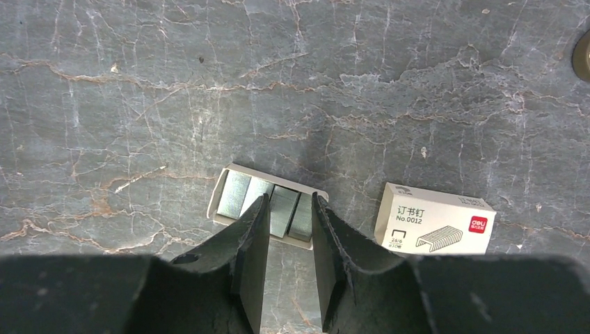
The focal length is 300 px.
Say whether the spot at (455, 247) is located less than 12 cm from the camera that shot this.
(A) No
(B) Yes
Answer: (A) No
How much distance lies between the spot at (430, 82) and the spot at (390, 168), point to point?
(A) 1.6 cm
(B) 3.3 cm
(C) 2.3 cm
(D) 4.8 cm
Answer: (D) 4.8 cm
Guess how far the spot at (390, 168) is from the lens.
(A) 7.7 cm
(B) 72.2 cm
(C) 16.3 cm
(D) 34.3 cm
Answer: (C) 16.3 cm
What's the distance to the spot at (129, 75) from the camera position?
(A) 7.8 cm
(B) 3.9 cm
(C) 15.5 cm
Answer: (C) 15.5 cm
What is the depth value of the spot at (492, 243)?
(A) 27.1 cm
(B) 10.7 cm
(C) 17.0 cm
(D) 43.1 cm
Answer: (C) 17.0 cm
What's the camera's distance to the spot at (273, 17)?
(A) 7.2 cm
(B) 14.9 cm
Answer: (B) 14.9 cm
